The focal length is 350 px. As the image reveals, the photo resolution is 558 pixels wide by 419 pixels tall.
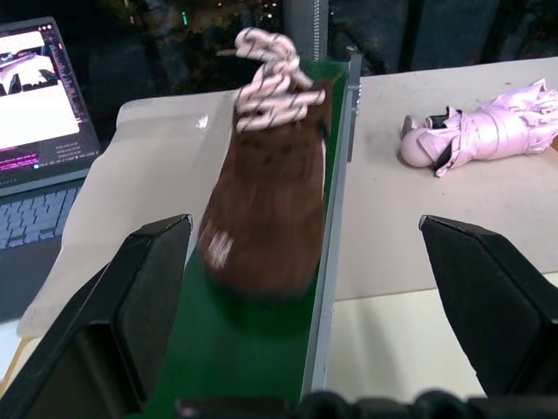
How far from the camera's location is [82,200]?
1.173 feet

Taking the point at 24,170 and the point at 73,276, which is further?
the point at 24,170

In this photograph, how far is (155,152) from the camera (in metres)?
0.414

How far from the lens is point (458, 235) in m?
0.085

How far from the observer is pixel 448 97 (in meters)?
0.470

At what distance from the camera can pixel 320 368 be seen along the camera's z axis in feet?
0.447

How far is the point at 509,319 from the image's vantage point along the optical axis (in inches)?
2.61

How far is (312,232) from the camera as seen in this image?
0.560 feet

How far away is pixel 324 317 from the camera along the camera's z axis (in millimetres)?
153

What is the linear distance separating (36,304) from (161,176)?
16.7cm

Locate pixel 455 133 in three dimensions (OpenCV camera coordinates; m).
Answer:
(0.174, -0.074, 0.334)

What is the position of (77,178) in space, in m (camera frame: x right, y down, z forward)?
(-0.287, -0.045, 0.491)

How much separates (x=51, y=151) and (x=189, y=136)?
0.673 feet

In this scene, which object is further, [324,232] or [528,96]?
[528,96]

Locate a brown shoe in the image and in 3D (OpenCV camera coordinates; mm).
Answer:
[269, 214], at (-4, 2, 172)

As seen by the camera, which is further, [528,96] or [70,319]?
[528,96]

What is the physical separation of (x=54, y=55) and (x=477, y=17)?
918 mm

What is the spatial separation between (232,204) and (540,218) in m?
0.285
